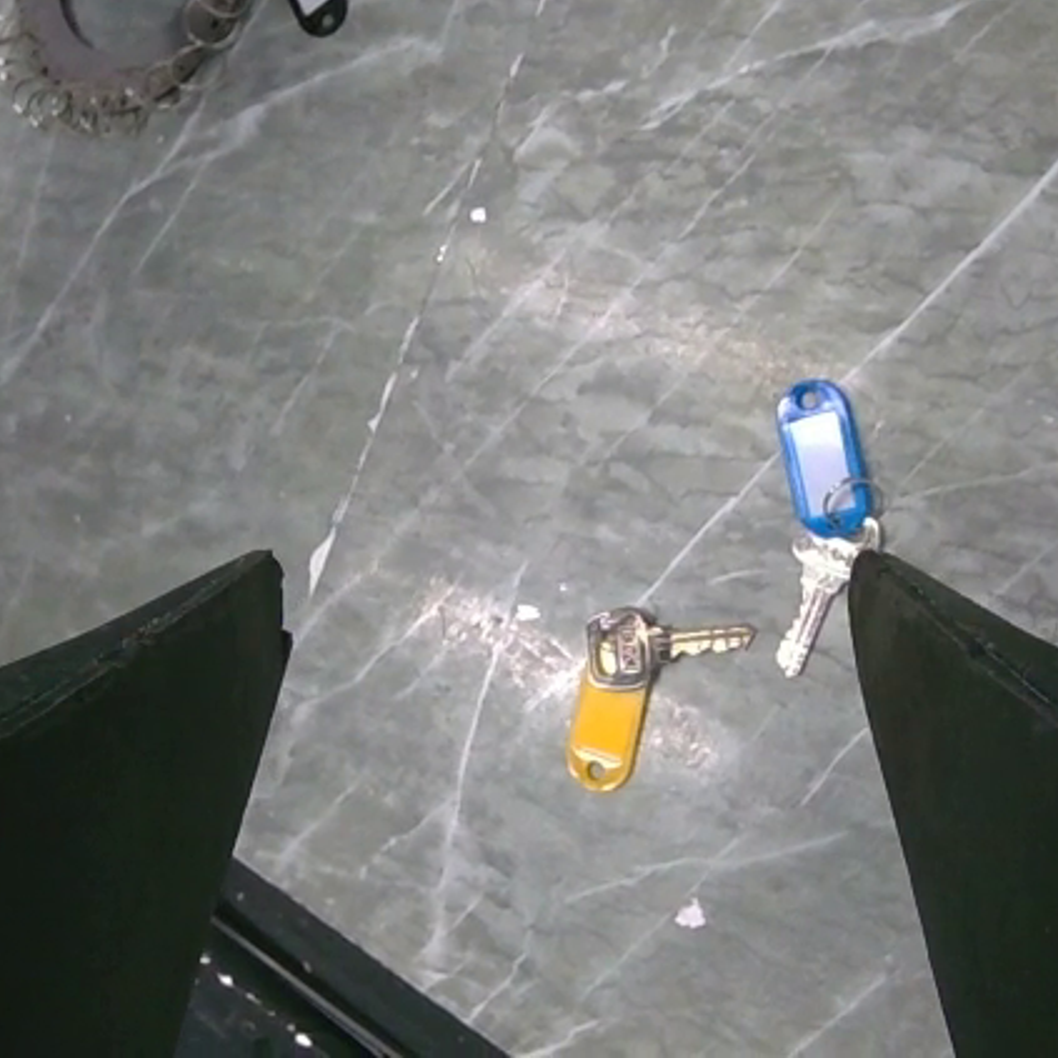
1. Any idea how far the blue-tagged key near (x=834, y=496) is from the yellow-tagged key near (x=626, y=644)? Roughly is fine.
The actual distance between the blue-tagged key near (x=834, y=496) and the yellow-tagged key near (x=626, y=644) is close to 0.08 m.
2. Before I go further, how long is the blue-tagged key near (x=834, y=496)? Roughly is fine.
The longest side of the blue-tagged key near (x=834, y=496) is approximately 0.05 m.
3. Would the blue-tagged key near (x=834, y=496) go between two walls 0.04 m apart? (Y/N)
Y
